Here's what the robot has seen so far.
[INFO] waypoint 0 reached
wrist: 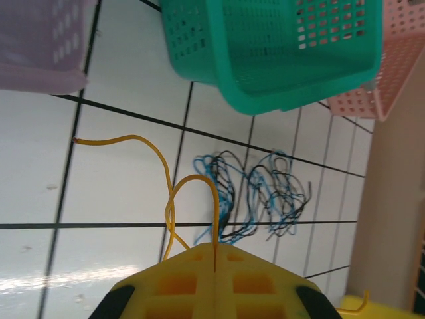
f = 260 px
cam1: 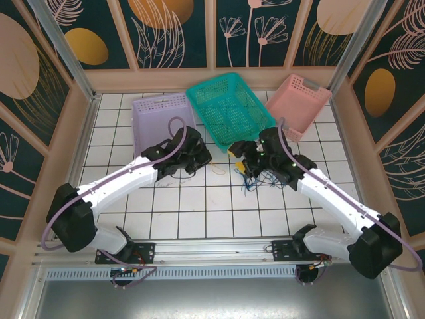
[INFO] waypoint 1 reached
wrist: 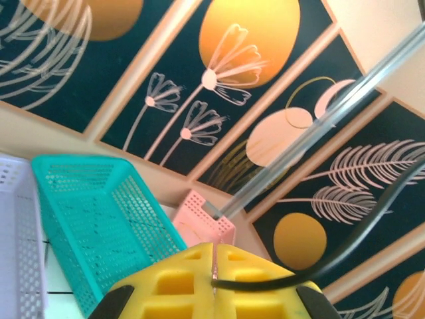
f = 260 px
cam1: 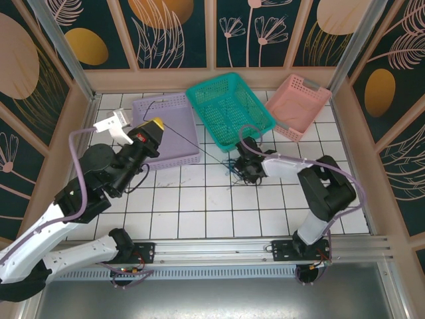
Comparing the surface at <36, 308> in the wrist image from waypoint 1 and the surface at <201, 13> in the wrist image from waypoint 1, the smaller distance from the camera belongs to the surface at <36, 308> in the wrist image from waypoint 1.
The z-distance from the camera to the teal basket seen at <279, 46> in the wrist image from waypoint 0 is 0.345 metres.
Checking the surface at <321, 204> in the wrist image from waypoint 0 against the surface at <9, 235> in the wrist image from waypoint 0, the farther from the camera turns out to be the surface at <321, 204> in the wrist image from waypoint 0.
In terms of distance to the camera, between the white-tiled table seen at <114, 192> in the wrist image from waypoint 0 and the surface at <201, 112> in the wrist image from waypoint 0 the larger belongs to the surface at <201, 112> in the wrist image from waypoint 0.
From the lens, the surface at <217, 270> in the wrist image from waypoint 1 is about 0.072 metres away.
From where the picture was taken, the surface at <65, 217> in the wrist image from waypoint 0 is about 0.208 metres away.
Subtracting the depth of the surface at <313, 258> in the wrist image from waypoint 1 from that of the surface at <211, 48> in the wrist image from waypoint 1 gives -0.176 metres.
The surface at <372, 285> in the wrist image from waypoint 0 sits 0.590 metres from the camera.
